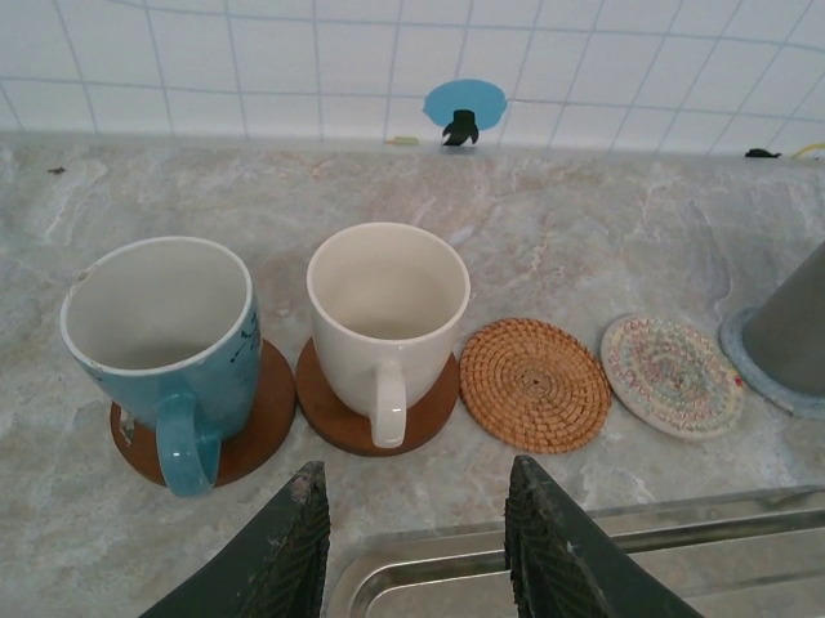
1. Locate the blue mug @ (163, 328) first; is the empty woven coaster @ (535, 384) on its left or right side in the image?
Right.
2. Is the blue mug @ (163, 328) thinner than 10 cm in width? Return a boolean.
True
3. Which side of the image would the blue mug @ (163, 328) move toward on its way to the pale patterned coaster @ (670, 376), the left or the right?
Right.
